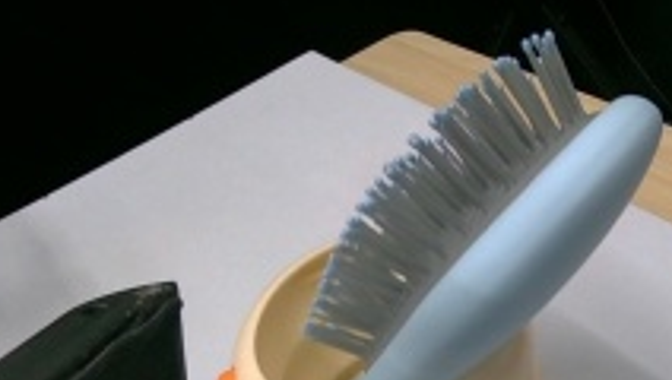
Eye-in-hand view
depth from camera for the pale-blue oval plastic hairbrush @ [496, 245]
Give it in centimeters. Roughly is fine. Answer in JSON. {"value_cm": 11}
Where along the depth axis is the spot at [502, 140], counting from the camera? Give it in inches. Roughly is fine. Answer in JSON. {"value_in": 5}
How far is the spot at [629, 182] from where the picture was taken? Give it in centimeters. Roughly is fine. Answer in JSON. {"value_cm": 11}
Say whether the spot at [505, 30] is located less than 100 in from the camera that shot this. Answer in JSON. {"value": true}
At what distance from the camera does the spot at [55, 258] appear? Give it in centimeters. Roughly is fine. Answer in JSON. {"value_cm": 49}
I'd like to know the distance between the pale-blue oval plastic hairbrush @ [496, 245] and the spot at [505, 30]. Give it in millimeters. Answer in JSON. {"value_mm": 1408}
